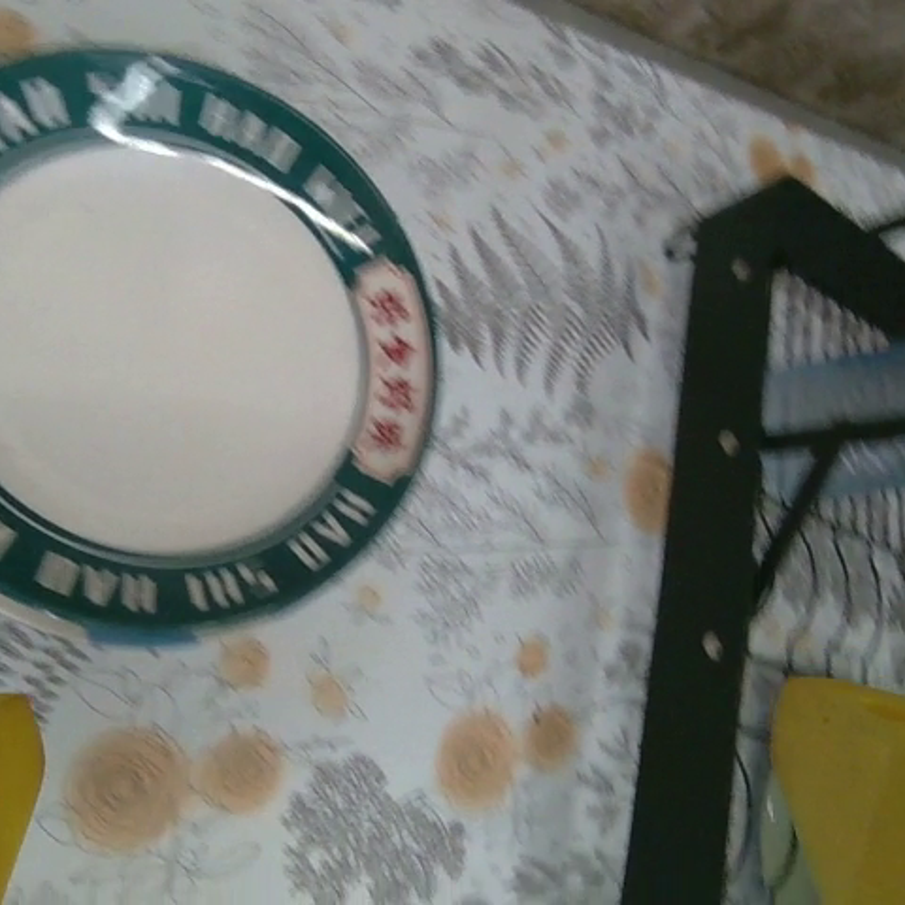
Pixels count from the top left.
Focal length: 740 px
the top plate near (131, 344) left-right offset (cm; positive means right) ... -9.4
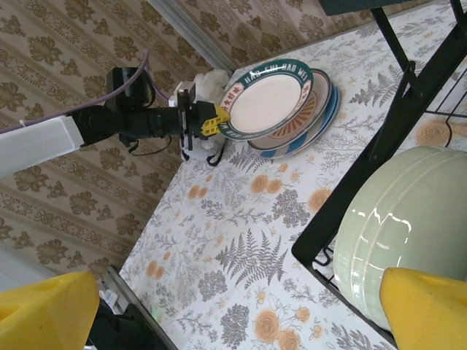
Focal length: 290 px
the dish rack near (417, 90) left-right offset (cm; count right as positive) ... 21.9
